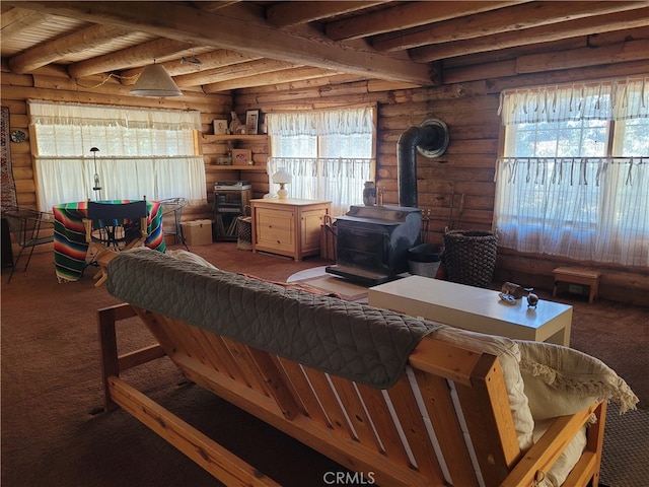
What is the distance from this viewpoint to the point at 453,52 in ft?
13.9

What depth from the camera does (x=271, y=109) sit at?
22.4ft

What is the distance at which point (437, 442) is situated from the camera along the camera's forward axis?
4.26 feet

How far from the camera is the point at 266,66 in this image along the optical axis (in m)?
5.06

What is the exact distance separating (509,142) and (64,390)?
407 centimetres

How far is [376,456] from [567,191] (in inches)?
136

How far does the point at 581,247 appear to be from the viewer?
420 cm

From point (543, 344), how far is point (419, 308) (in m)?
1.56

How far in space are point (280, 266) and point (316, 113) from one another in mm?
2104

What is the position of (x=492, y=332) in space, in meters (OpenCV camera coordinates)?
(0.91, 0.48, 2.62)

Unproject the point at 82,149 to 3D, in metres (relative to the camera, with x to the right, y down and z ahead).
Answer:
(-3.01, -1.17, 5.98)

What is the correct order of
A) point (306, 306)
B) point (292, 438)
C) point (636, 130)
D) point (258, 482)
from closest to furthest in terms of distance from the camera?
point (306, 306) < point (258, 482) < point (292, 438) < point (636, 130)

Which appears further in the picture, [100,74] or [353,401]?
[100,74]

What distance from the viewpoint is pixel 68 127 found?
585cm

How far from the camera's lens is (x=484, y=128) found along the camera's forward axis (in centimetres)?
467

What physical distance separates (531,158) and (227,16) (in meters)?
2.87

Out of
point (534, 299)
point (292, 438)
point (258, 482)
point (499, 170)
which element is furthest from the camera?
point (499, 170)

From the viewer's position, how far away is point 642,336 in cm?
334

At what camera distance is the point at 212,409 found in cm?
245

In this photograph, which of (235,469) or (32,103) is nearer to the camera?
(235,469)

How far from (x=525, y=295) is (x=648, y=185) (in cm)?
175

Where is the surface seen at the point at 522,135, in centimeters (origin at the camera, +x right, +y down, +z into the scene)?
(182, -99, 442)

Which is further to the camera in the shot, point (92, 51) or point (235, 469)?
point (92, 51)
